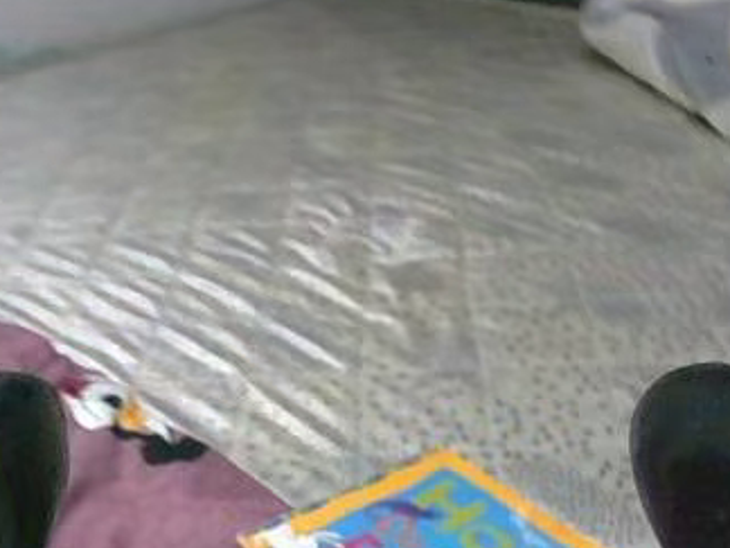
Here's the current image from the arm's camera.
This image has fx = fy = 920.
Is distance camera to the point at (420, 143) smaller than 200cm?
yep

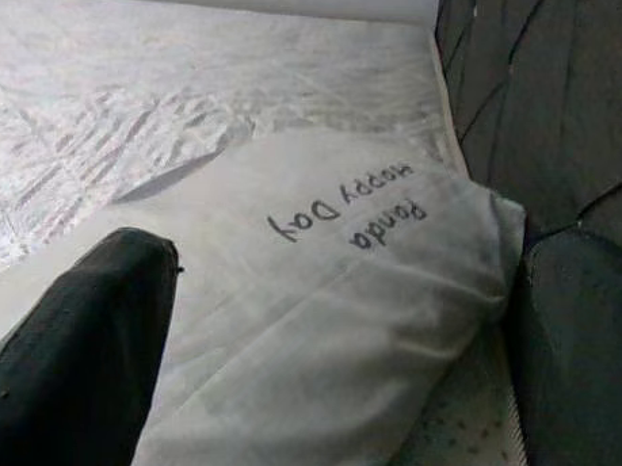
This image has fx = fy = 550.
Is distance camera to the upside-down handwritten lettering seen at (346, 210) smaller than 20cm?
nope

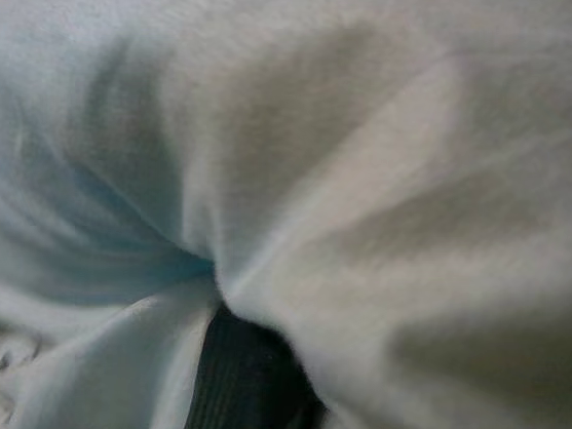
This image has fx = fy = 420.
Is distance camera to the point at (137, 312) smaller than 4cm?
nope

